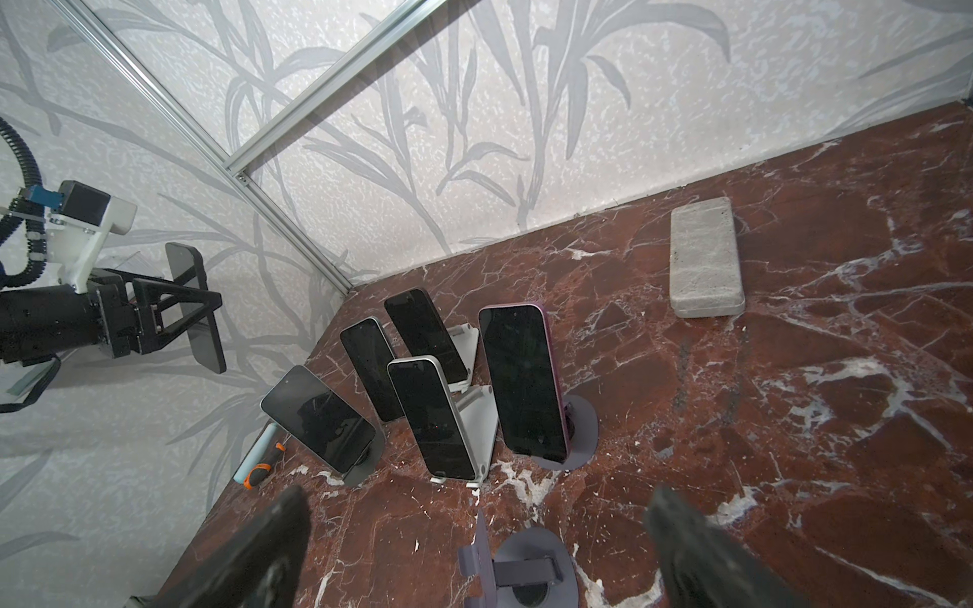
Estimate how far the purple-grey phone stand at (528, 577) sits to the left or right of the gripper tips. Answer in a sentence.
Lining my fingers up with the purple-grey phone stand at (528, 577) takes a sideways move of 4.4 cm right.

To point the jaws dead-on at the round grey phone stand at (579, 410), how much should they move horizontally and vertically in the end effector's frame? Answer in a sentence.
To line the gripper up with the round grey phone stand at (579, 410) in its own frame, it should move 11.7 cm right and 18.6 cm down.

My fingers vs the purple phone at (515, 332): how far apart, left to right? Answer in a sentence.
Lining my fingers up with the purple phone at (515, 332) takes a sideways move of 3.4 cm right.

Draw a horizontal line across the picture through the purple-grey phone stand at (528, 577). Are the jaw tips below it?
No.

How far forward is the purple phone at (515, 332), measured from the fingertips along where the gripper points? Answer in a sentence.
Only counting the approach direction, the purple phone at (515, 332) is forward of the fingertip plane by 21.0 cm.

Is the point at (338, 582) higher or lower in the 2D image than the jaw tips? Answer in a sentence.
In the 2D image, the point at (338, 582) appears lower than the jaw tips.

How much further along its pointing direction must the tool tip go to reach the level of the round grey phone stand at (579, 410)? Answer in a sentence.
Along where the gripper points, the separation between its tips and the round grey phone stand at (579, 410) is 24.0 cm.

